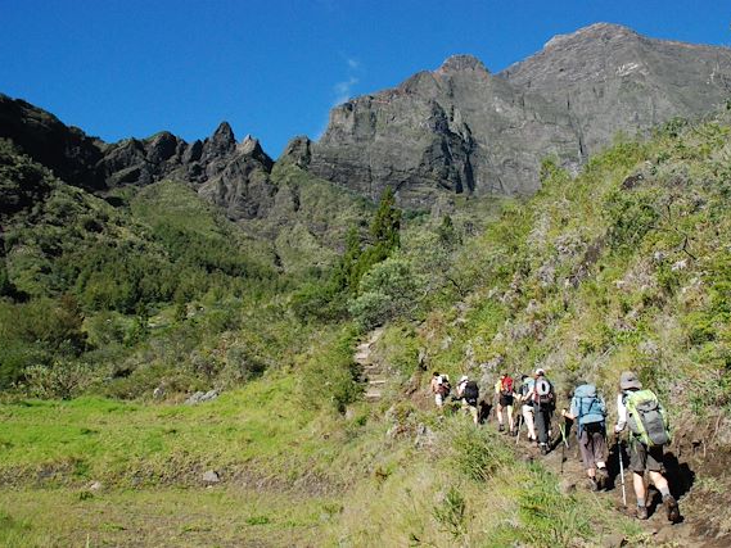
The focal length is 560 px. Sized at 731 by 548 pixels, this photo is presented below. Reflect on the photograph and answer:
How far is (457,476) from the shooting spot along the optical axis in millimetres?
8676

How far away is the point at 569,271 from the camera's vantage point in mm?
15595

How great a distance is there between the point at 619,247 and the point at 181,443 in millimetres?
14807

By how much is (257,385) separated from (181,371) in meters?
6.88

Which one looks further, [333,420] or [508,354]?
[333,420]

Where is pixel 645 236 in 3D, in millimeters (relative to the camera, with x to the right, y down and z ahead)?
(6398, -848, 12832)

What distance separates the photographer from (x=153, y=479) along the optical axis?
56.2 feet

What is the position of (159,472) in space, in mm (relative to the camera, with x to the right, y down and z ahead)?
(-6313, 6121, 17378)

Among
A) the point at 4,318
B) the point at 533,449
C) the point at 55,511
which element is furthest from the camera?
the point at 4,318

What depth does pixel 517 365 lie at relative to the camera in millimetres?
14391

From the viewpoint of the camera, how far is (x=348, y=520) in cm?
1142

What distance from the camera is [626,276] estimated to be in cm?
1244

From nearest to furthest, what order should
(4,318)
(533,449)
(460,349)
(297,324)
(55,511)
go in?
1. (533,449)
2. (55,511)
3. (460,349)
4. (297,324)
5. (4,318)

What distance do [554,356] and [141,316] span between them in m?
75.1

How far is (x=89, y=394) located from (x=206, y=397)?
25.1 feet

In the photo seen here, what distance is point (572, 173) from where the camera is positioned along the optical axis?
2764 cm

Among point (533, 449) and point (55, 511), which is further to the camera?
point (55, 511)

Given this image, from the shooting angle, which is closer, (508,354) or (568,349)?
(568,349)

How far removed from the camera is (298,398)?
21.6 m

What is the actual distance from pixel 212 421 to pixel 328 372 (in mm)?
5077

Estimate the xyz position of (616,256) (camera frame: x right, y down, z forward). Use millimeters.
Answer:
(6060, -432, 13592)

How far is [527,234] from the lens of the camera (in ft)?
72.2

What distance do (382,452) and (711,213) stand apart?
9796 mm
